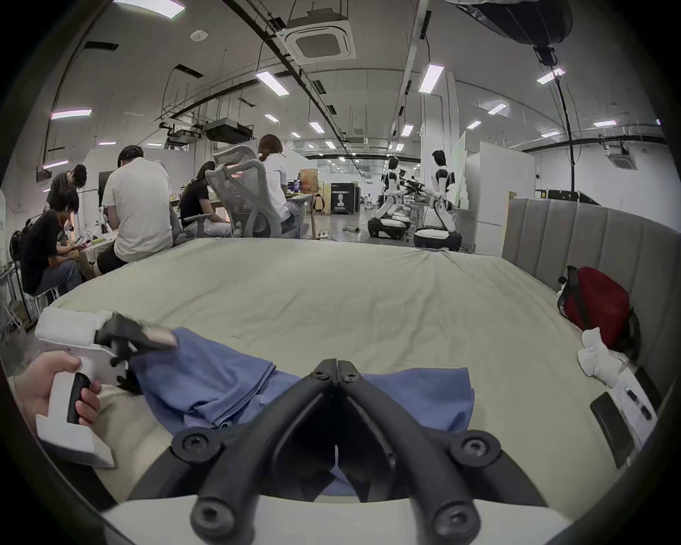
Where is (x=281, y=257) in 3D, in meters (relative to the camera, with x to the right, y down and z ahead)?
(-0.231, -0.059, 0.767)

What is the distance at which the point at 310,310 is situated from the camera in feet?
1.356

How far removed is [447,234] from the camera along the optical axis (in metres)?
2.527

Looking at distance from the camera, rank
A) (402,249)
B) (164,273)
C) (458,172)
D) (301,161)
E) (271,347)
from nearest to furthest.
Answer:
(271,347)
(164,273)
(402,249)
(458,172)
(301,161)

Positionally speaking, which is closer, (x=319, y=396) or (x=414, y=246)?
(x=319, y=396)

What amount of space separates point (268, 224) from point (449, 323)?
1.179m

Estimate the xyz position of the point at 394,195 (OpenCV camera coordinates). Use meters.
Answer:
(0.946, -1.360, 3.318)

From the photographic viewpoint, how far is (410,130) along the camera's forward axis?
5372mm

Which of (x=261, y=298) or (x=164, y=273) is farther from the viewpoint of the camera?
(x=164, y=273)

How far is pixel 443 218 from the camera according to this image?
2.592 m

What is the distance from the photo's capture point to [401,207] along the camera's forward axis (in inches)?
148.04

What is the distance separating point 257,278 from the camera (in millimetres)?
559

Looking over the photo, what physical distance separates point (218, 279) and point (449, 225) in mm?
2899

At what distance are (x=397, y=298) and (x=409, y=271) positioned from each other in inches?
8.31

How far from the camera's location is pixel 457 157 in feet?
9.392

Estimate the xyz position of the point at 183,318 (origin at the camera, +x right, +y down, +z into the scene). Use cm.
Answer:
(-34.1, 9.8, 34.4)

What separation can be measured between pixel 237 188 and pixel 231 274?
70.5cm

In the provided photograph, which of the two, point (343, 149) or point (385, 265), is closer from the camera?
point (385, 265)

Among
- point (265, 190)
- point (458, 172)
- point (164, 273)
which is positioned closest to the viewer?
point (164, 273)

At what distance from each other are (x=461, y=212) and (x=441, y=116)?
356.4 cm

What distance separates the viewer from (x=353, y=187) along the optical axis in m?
6.718

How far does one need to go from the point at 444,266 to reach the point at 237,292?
71.8 cm

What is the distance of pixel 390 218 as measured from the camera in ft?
12.050
